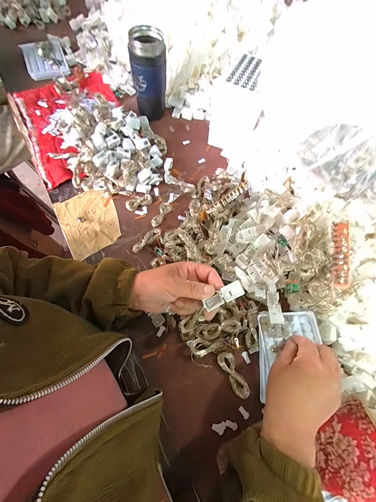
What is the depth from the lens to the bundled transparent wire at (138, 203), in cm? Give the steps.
Edge pixels: (125, 207), (151, 196)
Physical size across the line of sight ≈ 5.6 cm
Apparent size = √((151 − 125)² + (207 − 196)²) = 28 px
Focal length ≈ 210 px
Depth = focal length × physical size / apparent size = 210 × 5.6 / 28 = 42.0 cm
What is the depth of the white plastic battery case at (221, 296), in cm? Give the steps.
Edge pixels: (203, 306), (242, 286)
Physical size across the line of sight ≈ 5.8 cm
Apparent size = √((242 − 203)² + (306 − 286)²) = 44 px
Depth = focal length × physical size / apparent size = 210 × 5.8 / 44 = 27.7 cm
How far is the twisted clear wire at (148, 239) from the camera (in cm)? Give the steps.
Edge pixels: (132, 252), (160, 229)
Physical size across the line of sight ≈ 6.6 cm
Apparent size = √((160 − 132)² + (252 − 229)²) = 36 px
Depth = focal length × physical size / apparent size = 210 × 6.6 / 36 = 38.5 cm
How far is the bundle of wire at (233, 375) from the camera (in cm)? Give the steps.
Edge pixels: (222, 352), (245, 399)
Physical size across the line of sight ≈ 8.0 cm
Apparent size = √((245 − 222)² + (399 − 352)²) = 52 px
Depth = focal length × physical size / apparent size = 210 × 8.0 / 52 = 32.3 cm
